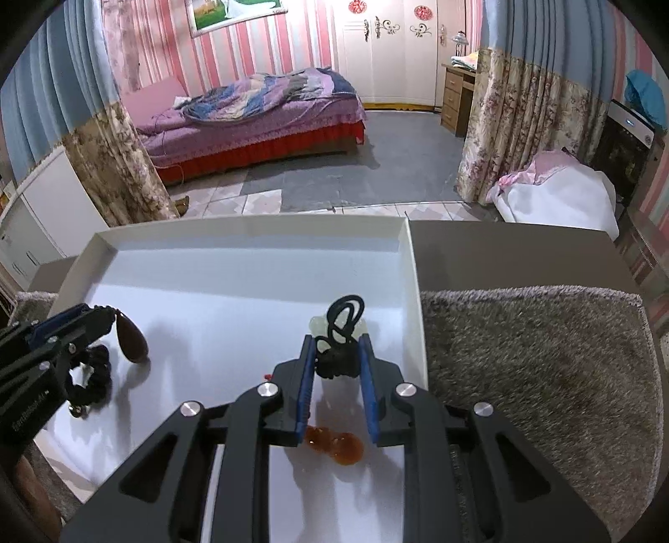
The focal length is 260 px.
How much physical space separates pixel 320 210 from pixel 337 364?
1.390 meters

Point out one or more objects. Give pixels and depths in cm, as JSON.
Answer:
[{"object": "shaggy grey rug", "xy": [544, 376], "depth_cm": 12.0}]

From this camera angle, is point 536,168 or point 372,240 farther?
point 536,168

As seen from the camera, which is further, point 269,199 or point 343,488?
point 269,199

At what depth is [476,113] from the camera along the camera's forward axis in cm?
98.0

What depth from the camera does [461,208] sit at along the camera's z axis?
4.583ft

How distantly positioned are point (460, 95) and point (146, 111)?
3.381 meters

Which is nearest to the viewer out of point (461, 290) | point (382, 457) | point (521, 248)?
point (382, 457)

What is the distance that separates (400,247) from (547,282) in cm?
13.9

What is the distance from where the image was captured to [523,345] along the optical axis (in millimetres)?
136

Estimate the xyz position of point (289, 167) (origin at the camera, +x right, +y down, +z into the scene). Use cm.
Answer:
(-34.5, -80.5, 180.0)

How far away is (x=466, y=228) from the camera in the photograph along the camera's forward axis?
0.215m

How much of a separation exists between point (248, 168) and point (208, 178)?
1.232ft

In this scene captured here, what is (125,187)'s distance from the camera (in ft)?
3.316

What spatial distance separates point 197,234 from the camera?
0.192m

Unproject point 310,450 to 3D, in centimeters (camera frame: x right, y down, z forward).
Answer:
(-1.4, 9.2, 11.2)

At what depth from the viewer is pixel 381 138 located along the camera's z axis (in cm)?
209.3

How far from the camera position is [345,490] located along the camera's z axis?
97 mm
